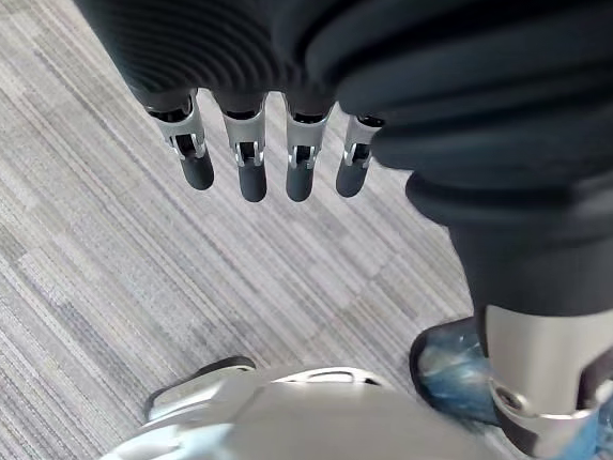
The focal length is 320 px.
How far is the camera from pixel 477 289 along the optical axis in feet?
0.260

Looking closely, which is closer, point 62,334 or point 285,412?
point 285,412

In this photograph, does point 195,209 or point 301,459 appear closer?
point 301,459

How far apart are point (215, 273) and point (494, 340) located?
0.566 meters

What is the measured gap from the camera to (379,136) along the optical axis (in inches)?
2.31

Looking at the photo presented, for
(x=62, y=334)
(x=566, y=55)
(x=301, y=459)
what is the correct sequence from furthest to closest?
(x=62, y=334), (x=301, y=459), (x=566, y=55)

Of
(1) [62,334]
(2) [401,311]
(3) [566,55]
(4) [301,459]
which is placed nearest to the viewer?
(3) [566,55]

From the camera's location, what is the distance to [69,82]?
0.645 meters

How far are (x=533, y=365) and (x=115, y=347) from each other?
596 millimetres

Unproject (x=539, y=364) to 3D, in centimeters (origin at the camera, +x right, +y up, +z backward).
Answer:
(6.0, -3.4, -8.0)

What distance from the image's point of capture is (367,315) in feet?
2.164

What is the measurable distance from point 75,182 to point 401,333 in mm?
687

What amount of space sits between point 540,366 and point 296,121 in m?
0.107

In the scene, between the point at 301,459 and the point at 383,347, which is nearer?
the point at 301,459

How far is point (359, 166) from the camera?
163 millimetres

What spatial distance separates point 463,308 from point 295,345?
404mm

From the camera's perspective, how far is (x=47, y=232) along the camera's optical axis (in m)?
0.553

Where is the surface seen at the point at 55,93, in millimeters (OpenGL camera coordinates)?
(-477, 258, -632)

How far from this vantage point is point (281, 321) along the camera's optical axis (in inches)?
23.93

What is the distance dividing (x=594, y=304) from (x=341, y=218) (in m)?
0.653

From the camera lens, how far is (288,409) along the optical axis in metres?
0.120

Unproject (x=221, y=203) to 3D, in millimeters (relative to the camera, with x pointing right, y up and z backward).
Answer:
(-169, 52, -651)

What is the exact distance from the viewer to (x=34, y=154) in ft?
1.927
